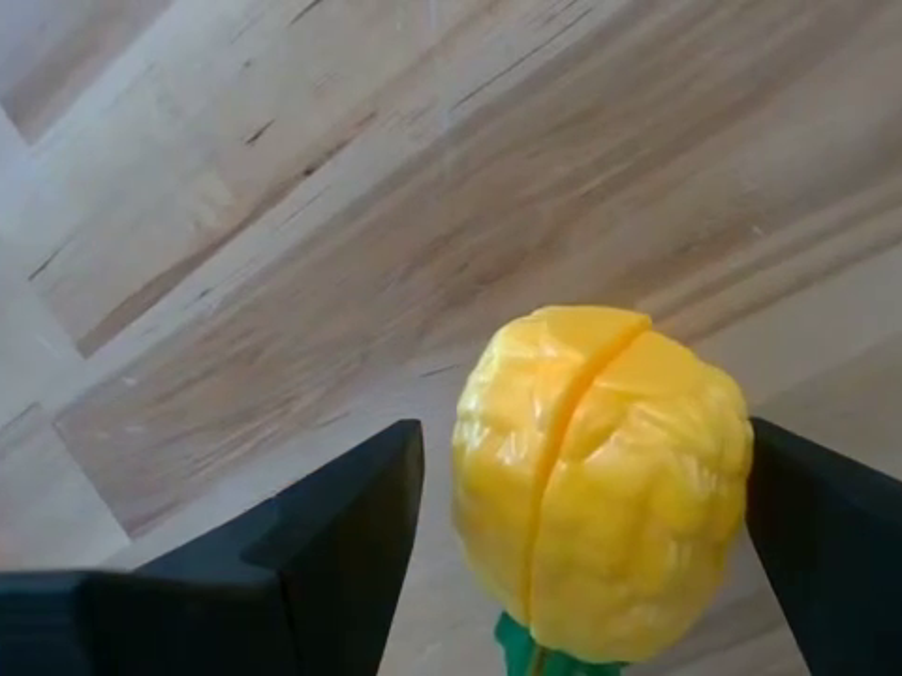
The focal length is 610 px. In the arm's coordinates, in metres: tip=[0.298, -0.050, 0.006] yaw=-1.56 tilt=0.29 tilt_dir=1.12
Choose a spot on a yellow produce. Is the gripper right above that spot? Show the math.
Yellow produce: pixel (602, 477)
Where the gripper would land: (583, 444)
Gap right in the image ≈ 0.007 m
Gap up in the image ≈ 0.008 m, ignoring height (the point only appears below the landing spot because of the viewpoint)
Image right, in the arm's axes = (cos(yaw), sin(yaw)) = (cos(-1.56), sin(-1.56)) = (0.011, -1.000)
Image up, in the arm's axes = (-sin(yaw), cos(yaw)) = (1.000, 0.011)
Move = gap right × image right + gap up × image up = 0.007 × (0.011, -1.000) + 0.008 × (1.000, 0.011) = (0.008, -0.007) m
Target = tip + move = (0.298, -0.050) + (0.008, -0.007) = (0.306, -0.057) m
Distance to move = √(0.008² + (-0.007)²) = 0.011 m
Lined up (within 0.02 m)? 0.011 < 0.02, so yes
